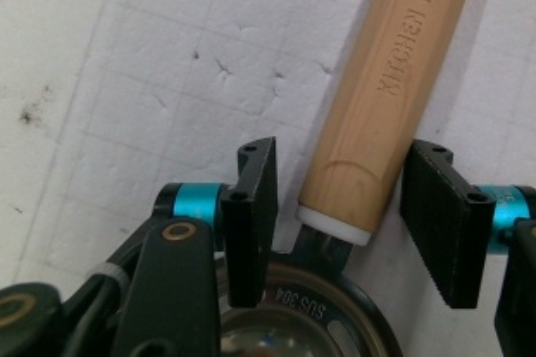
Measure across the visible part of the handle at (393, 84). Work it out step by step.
True size ≈ 2.2 cm
Edges: (347, 67), (427, 97)
Apparent size = √((427 - 347)² + (97 - 67)²) = 85 px
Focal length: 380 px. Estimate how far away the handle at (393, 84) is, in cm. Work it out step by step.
Depth = focal length × true size / apparent size = 380 × 2.2 / 85 = 9.8 cm
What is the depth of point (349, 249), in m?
0.085
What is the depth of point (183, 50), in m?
0.111
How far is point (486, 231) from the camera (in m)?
0.065
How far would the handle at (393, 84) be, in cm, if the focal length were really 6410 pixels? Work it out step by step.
Depth = focal length × true size / apparent size = 6410 × 2.2 / 85 = 165.9 cm
